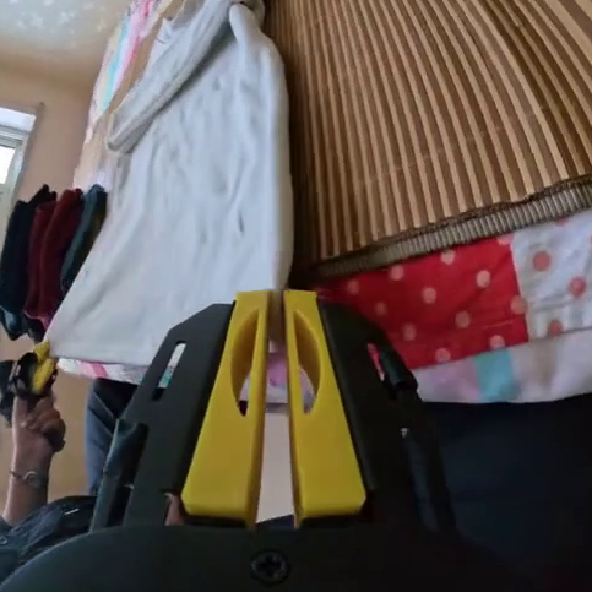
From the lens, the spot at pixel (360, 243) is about 0.194 meters away.
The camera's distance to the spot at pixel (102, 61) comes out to 1.465 meters.
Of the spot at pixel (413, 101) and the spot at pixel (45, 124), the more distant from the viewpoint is the spot at pixel (45, 124).
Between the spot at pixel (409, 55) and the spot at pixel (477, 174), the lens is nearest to the spot at pixel (477, 174).
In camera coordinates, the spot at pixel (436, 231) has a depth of 0.168 meters.
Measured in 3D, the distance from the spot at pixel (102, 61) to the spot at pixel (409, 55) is 2.069 meters.
